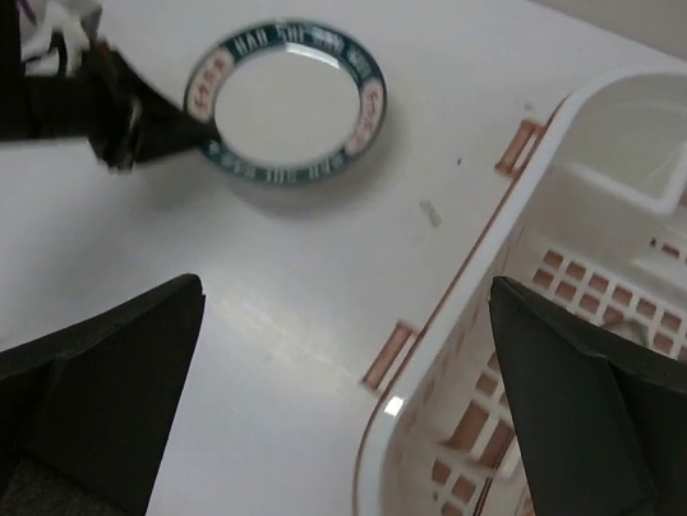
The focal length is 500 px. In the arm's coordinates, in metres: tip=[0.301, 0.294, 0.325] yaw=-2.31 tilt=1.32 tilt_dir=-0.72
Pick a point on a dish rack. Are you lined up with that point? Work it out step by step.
Dish rack: at (626, 219)
Going straight down, the gripper lands at: (375, 374)
Error right in the picture ≈ 0.194 m
Error up in the picture ≈ 0.124 m
Picture right, in the arm's axes = (cos(yaw), sin(yaw)) = (cos(-2.31), sin(-2.31)) = (-0.674, -0.739)
Picture up, in the arm's axes = (-sin(yaw), cos(yaw)) = (0.739, -0.674)
Move = error right × picture right + error up × picture up = 0.194 × (-0.674, -0.739) + 0.124 × (0.739, -0.674) = (-0.039, -0.227) m
New position = tip + move = (0.301, 0.294) + (-0.039, -0.227) = (0.262, 0.067) m
Length of the move = √((-0.039)² + (-0.227)²) = 0.230 m
Lined up (within 0.02 m)? 0.230 ≥ 0.02, so no
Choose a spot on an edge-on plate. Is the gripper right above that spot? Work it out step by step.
Edge-on plate: at (257, 40)
Going straight down, the gripper lands at: (375, 374)
Error right in the picture ≈ -0.127 m
Error up in the picture ≈ 0.356 m
Picture right, in the arm's axes = (cos(yaw), sin(yaw)) = (cos(-2.31), sin(-2.31)) = (-0.674, -0.739)
Picture up, in the arm's axes = (-sin(yaw), cos(yaw)) = (0.739, -0.674)
Move = error right × picture right + error up × picture up = -0.127 × (-0.674, -0.739) + 0.356 × (0.739, -0.674) = (0.349, -0.146) m
New position = tip + move = (0.301, 0.294) + (0.349, -0.146) = (0.650, 0.148) m
Length of the move = √(0.349² + (-0.146)²) = 0.378 m
Lined up (within 0.02 m)? 0.378 ≥ 0.02, so no
